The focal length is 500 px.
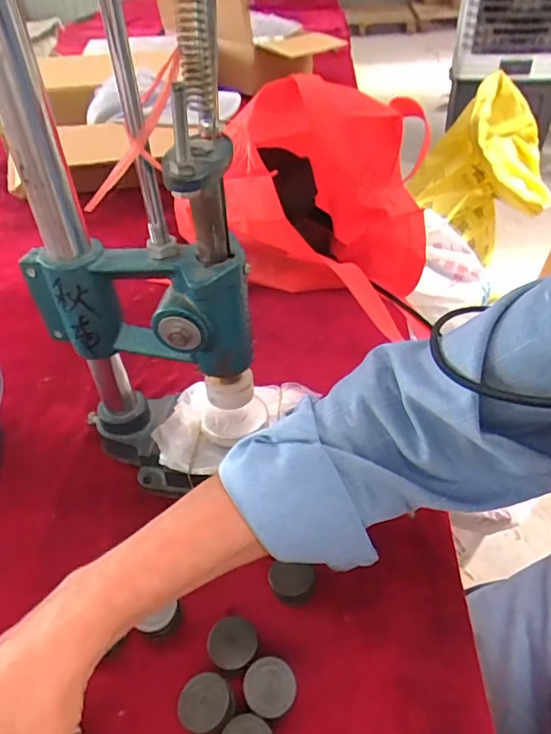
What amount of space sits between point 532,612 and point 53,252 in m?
0.538

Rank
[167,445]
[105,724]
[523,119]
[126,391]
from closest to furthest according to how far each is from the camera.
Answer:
[105,724]
[167,445]
[126,391]
[523,119]

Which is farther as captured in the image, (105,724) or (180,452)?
(180,452)

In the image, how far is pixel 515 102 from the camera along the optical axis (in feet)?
5.187

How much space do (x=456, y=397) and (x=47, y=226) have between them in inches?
10.87

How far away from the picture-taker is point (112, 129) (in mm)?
849

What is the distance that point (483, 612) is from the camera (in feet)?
1.745

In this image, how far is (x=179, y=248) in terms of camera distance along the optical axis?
338 mm

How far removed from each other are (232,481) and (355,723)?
171 millimetres

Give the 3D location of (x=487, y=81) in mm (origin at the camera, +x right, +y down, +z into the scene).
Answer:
(633, -854, 1507)

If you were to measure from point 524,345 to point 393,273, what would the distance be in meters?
0.376

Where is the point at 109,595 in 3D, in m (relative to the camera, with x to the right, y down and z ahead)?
(-0.087, 0.120, 0.265)

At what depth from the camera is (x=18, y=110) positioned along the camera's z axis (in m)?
0.283

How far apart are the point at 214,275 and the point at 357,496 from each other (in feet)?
0.546

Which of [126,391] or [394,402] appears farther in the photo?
[126,391]

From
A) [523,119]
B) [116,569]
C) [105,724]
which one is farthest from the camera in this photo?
[523,119]

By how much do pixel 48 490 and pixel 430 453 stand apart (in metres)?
0.332

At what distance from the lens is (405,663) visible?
0.343m

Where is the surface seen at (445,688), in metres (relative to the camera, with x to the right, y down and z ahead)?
(0.111, 0.211, 0.331)

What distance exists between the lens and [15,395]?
544mm

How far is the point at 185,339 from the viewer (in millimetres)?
347

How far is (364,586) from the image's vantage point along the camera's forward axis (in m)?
0.379

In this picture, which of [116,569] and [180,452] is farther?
[180,452]
